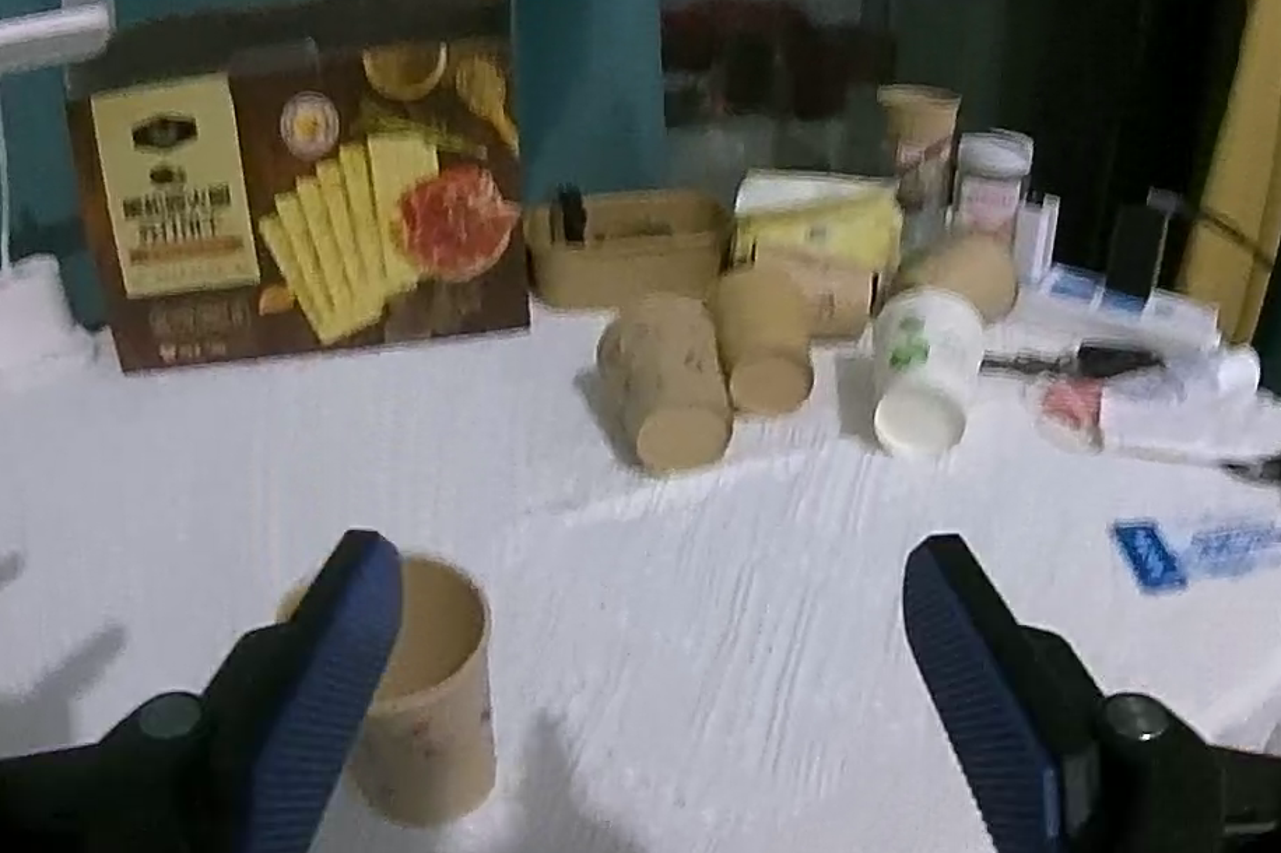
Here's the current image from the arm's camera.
Depth comparison between the brown paper cup located at x=662, y=353 and the cracker box located at x=297, y=176: which is farther?
the cracker box

Please estimate how far the brown paper cup located at x=662, y=353 lies from the cracker box located at x=297, y=176.
about 29.2 cm

Would the brown paper cup located at x=662, y=353 go between two walls 4 cm apart? Reply YES or NO.
NO

How long is the brown paper cup located at x=662, y=353 physically?
about 10.5 cm

